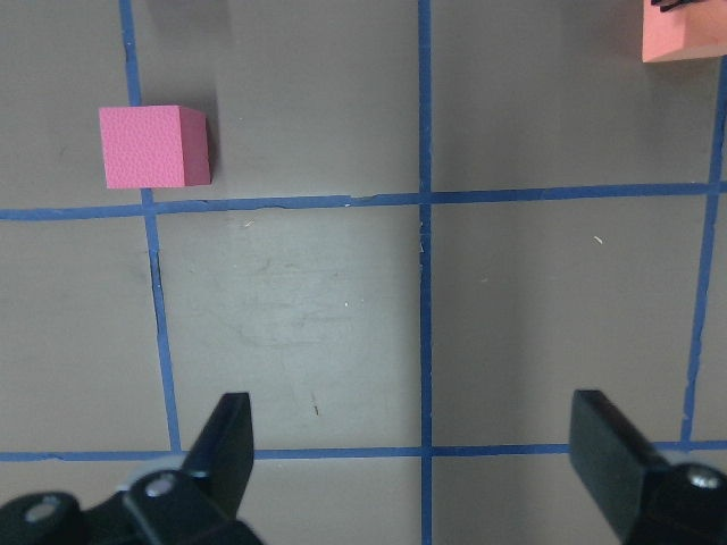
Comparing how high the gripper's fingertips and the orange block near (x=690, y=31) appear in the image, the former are lower.
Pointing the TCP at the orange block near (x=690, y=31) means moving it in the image up.
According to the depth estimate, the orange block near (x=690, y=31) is 363 mm from the camera.
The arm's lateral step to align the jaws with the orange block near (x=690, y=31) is 200 mm right.
